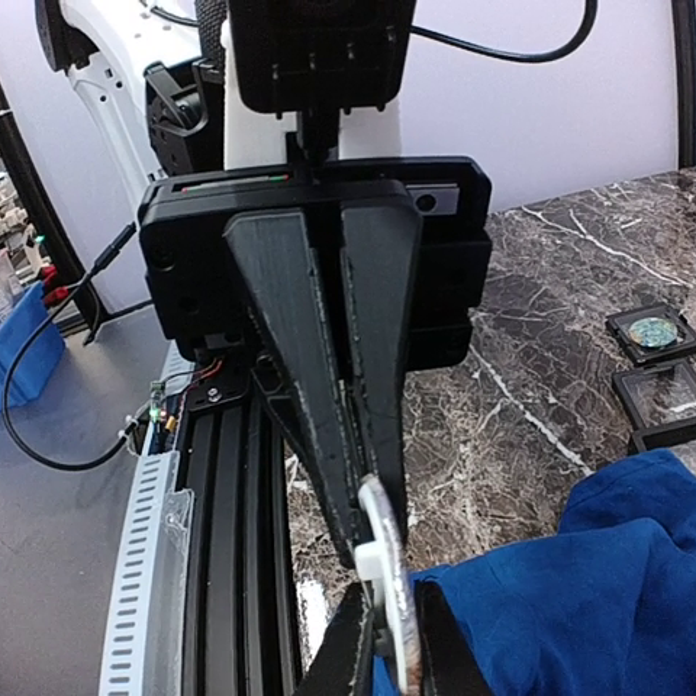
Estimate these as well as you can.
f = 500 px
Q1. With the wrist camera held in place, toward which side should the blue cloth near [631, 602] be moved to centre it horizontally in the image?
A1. Left.

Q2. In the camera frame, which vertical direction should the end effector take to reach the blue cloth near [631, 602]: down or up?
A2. Down.

